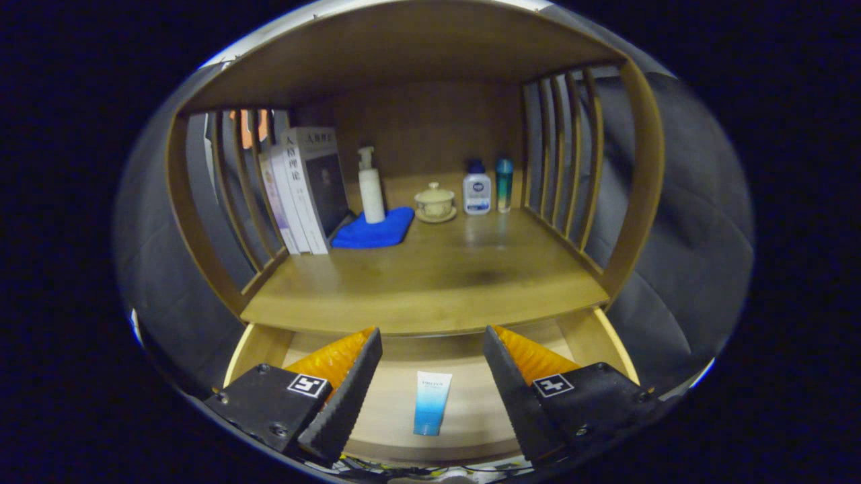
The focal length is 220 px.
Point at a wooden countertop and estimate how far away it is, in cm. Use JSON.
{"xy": [431, 282], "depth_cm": 27.8}
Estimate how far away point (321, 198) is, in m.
0.348
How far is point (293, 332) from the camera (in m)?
0.293
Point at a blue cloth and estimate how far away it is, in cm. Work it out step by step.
Position in the image: (376, 230)
Edges: (336, 235), (409, 224)
Size in the image = sqrt((409 - 336)**2 + (235 - 224)**2) = 74 px
Actual size ~ 14.3 cm
Depth = focal length * actual size / size in the image = 220 * 14.3 / 74 = 42.5 cm
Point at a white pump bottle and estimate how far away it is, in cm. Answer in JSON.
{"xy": [370, 189], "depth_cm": 41.8}
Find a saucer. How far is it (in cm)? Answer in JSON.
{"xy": [436, 220], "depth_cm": 43.4}
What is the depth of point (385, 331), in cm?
20.6
